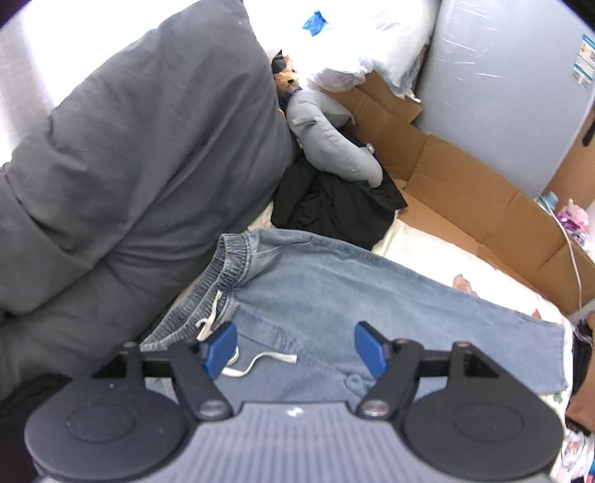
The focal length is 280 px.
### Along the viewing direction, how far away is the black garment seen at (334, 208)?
Close to 538mm.

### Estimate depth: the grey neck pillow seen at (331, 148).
Somewhere near 499mm.

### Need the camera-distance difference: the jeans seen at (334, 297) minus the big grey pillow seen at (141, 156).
Roughly 203mm.

